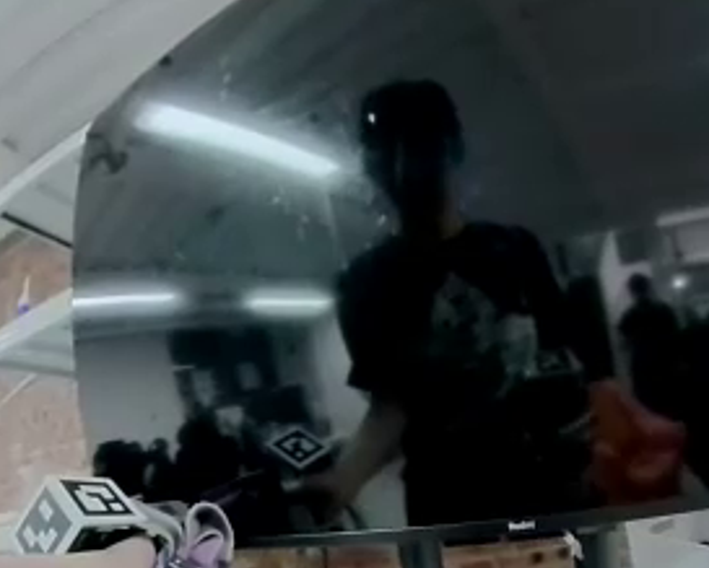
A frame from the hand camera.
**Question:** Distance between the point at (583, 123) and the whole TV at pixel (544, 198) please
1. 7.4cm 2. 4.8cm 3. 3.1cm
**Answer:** 1. 7.4cm

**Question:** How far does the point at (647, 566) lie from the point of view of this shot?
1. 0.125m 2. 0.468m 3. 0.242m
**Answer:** 2. 0.468m

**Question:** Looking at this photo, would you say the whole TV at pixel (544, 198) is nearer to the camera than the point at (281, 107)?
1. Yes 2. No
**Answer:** 1. Yes

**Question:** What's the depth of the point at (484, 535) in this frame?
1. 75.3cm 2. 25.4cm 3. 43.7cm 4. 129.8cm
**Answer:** 2. 25.4cm

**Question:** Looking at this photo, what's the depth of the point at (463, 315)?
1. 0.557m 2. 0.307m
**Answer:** 2. 0.307m

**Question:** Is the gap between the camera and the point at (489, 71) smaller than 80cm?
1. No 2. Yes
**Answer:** 2. Yes

